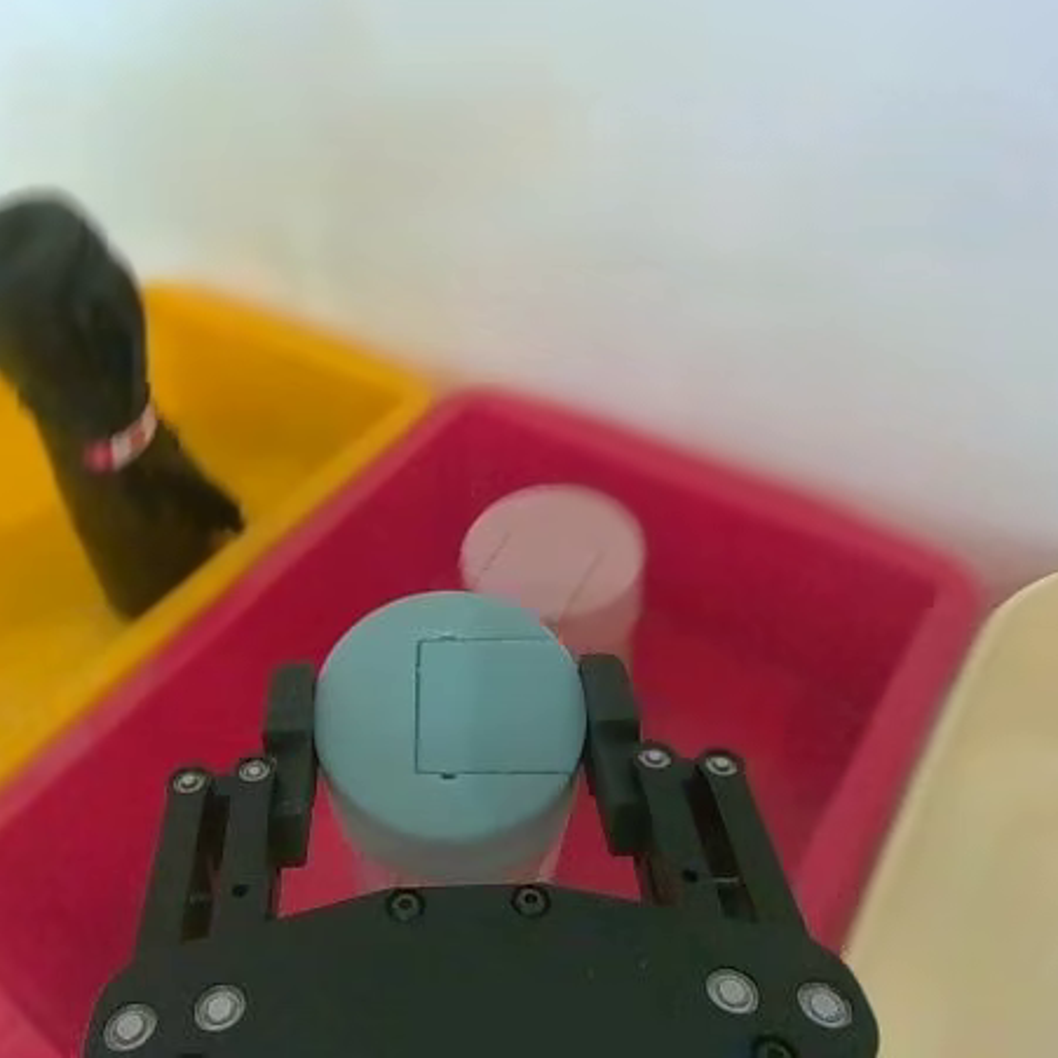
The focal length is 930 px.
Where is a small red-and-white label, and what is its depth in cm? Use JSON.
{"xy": [120, 437], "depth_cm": 30.0}
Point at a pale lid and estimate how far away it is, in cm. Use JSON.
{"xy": [552, 561], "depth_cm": 25.3}
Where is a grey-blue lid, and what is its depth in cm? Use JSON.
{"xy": [444, 742], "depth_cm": 15.7}
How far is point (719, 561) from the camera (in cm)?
29.7
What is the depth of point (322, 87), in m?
0.321
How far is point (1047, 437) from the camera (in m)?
0.243
